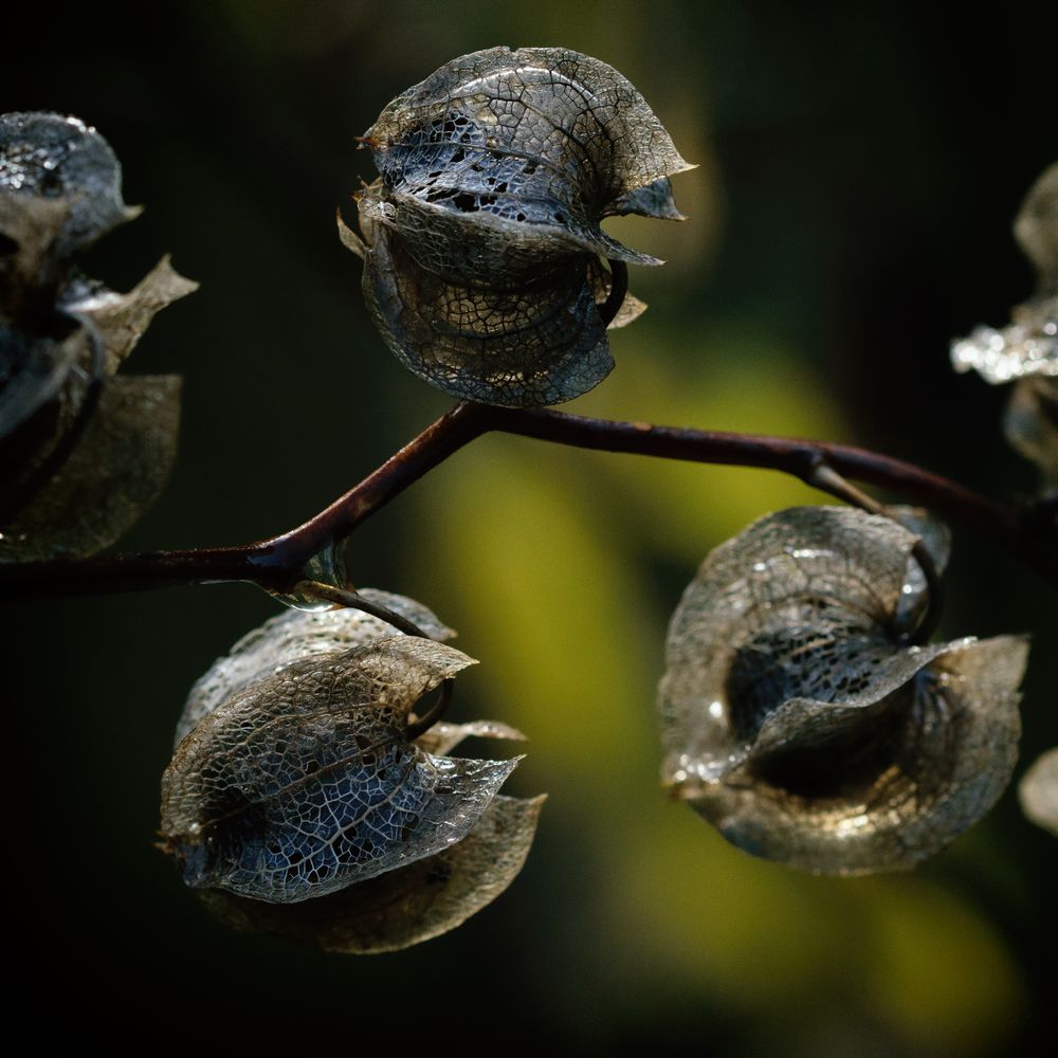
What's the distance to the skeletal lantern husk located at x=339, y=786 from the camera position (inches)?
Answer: 4.3 inches or so.
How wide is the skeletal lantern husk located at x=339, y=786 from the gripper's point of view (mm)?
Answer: About 26 millimetres across.
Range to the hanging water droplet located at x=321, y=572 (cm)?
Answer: Depth: 10.9 centimetres.
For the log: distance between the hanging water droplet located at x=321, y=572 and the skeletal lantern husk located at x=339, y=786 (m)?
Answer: Around 0.015 metres, point to point.
